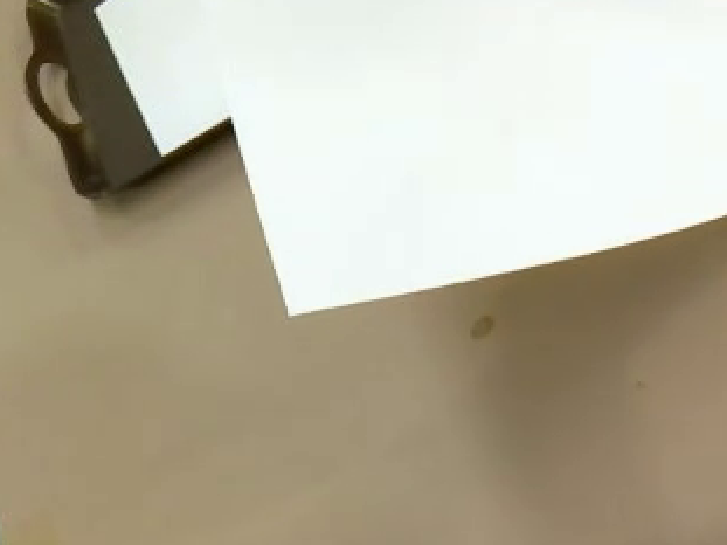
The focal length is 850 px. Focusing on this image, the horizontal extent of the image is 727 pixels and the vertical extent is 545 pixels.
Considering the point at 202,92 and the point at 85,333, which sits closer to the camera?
the point at 85,333

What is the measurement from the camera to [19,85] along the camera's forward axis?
71.2 cm

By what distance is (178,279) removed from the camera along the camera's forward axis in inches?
22.55

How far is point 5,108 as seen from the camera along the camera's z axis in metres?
0.706

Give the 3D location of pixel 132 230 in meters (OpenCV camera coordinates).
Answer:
(-0.168, -0.032, 0.603)

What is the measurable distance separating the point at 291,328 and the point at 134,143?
21.3cm

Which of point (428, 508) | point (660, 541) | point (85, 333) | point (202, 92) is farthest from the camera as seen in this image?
point (202, 92)

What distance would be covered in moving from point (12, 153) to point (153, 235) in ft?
0.612

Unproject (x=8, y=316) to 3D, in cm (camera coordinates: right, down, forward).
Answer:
(-27.1, 3.1, 60.6)

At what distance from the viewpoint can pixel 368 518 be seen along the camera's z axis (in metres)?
0.467

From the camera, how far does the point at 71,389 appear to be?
1.840ft

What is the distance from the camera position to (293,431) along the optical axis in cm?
50.2

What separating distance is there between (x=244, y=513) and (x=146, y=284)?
0.602 ft

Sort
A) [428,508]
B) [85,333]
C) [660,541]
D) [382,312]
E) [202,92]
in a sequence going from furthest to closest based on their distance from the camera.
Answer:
[202,92] > [85,333] > [382,312] > [428,508] > [660,541]

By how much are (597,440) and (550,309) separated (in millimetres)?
82

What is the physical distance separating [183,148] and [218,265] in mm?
90

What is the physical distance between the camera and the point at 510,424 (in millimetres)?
467

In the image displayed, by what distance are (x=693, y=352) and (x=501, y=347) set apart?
11.2 cm

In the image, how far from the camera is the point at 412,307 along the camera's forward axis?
1.688 ft

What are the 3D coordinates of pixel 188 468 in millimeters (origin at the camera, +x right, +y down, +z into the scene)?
(-109, 123, 511)

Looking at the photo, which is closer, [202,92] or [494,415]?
[494,415]

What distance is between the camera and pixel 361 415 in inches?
19.50

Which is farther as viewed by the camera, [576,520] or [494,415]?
[494,415]
